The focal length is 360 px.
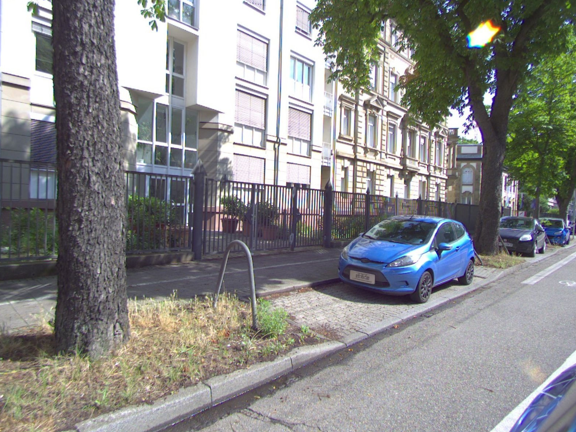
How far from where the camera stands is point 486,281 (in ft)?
29.1

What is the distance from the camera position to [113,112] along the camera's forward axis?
3096mm

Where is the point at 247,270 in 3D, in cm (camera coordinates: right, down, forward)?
(-86, 112, 770)

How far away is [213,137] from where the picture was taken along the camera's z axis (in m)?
16.2

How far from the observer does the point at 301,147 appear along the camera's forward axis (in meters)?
20.8

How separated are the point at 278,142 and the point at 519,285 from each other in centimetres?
1310

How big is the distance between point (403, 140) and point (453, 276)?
24.1m

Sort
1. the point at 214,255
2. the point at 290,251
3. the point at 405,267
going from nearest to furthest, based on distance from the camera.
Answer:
the point at 405,267
the point at 214,255
the point at 290,251

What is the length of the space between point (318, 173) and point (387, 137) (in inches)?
357

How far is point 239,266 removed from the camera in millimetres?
8141

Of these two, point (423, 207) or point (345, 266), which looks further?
point (423, 207)

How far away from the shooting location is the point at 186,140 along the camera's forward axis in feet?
59.1

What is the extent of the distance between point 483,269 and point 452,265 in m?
3.41

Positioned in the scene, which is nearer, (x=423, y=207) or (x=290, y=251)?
(x=290, y=251)

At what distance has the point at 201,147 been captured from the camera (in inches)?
633

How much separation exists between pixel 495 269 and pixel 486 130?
4.13 m

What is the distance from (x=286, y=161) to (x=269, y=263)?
11.7 m

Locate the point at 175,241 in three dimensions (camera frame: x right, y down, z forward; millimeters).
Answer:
(-2731, 601, 8644)

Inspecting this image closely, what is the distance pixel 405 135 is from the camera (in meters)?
30.0

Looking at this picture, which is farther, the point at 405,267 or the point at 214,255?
the point at 214,255

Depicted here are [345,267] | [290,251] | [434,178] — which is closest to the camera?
[345,267]

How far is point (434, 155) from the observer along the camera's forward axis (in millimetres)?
34375

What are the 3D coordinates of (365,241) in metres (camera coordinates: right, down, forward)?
(1.51, 0.48, 7.29)
